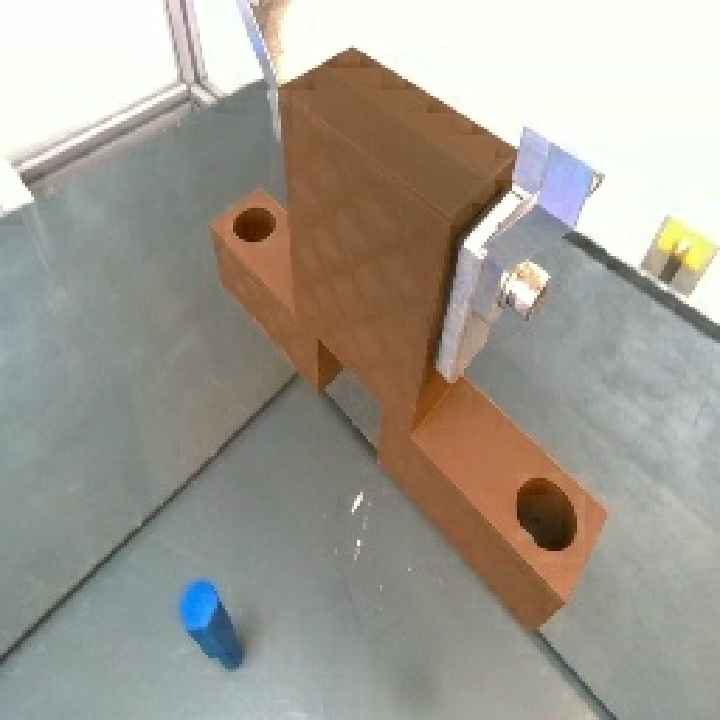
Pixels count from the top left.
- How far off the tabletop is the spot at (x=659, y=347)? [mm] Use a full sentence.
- Relative to the tabletop, the height of the spot at (x=659, y=347) is 134 mm.
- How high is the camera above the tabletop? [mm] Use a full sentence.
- The camera is 364 mm above the tabletop.
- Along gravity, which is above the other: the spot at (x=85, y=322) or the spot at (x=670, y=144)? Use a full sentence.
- Of the spot at (x=85, y=322) and the spot at (x=670, y=144), the spot at (x=670, y=144) is higher.
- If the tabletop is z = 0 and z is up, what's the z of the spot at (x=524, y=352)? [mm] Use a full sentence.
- Relative to the tabletop, the height of the spot at (x=524, y=352) is 97 mm.
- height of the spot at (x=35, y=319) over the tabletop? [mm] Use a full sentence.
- Relative to the tabletop, the height of the spot at (x=35, y=319) is 118 mm.
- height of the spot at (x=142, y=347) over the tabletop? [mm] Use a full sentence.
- The spot at (x=142, y=347) is 77 mm above the tabletop.
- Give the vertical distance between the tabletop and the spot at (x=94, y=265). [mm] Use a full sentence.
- Measured up from the tabletop, the spot at (x=94, y=265) is at 123 mm.
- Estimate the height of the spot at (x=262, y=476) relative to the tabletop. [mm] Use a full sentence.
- Measured up from the tabletop, the spot at (x=262, y=476) is at 0 mm.
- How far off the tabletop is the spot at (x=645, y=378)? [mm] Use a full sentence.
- Measured up from the tabletop, the spot at (x=645, y=378) is at 122 mm.
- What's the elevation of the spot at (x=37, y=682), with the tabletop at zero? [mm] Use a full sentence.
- The spot at (x=37, y=682) is 0 mm above the tabletop.
